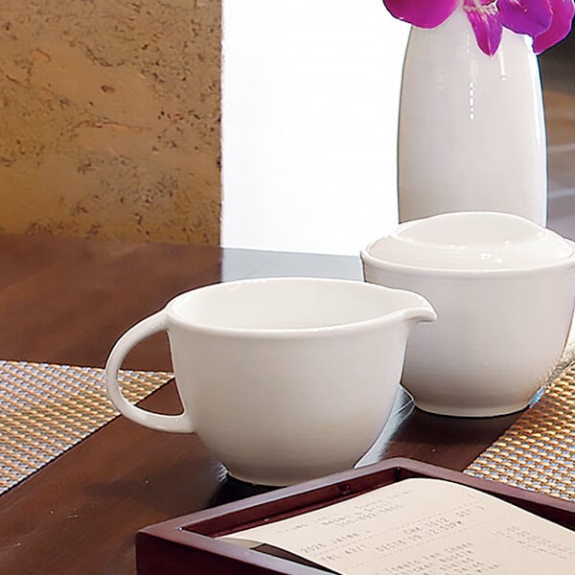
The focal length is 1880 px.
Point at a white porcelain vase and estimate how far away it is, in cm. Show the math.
Position in the image: (471, 126)
Opposite edges: (457, 11), (482, 210)
Size in pixels = √((482 - 457)² + (210 - 11)²) = 201 px
Physical size ≈ 10.2 cm
Depth = focal length × physical size / size in pixels = 1880 × 10.2 / 201 = 95.4 cm
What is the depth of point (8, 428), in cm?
77.7
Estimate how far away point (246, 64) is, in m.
1.262
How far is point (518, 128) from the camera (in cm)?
95.9
